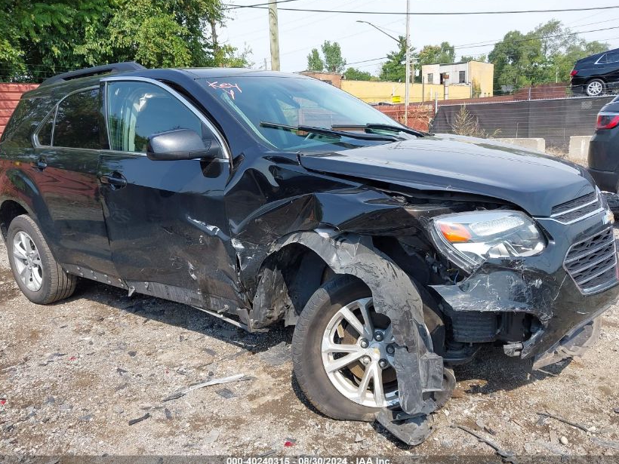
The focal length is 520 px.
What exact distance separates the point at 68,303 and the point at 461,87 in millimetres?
76297

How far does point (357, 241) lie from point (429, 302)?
1.52ft

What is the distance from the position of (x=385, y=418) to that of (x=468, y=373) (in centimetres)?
82

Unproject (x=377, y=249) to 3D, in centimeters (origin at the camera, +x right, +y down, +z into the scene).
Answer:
(33, 9, 259)

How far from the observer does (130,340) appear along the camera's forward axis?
405 centimetres

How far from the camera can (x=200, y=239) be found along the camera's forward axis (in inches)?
128

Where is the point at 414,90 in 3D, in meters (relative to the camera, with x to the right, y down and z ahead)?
(13.49, -18.22, 67.52)

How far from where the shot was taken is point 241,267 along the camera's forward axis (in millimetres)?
3082

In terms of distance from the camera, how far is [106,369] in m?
3.61

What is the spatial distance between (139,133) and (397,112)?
79.5 ft

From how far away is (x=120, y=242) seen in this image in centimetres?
376

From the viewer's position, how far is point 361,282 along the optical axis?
2636 millimetres

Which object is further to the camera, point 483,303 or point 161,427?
point 161,427

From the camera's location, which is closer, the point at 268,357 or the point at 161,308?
the point at 268,357

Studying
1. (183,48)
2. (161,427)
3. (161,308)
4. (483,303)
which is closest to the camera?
(483,303)

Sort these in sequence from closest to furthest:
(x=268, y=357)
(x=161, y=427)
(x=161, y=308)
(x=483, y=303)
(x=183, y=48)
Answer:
(x=483, y=303) < (x=161, y=427) < (x=268, y=357) < (x=161, y=308) < (x=183, y=48)

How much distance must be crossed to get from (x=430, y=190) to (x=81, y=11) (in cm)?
1399

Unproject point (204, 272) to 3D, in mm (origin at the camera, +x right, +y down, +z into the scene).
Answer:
(-663, 257, 3310)

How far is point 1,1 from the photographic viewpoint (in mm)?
12485

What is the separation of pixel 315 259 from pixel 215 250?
25.6 inches

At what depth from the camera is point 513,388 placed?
10.0ft

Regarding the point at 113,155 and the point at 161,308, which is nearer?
the point at 113,155

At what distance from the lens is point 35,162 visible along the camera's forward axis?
4.44m
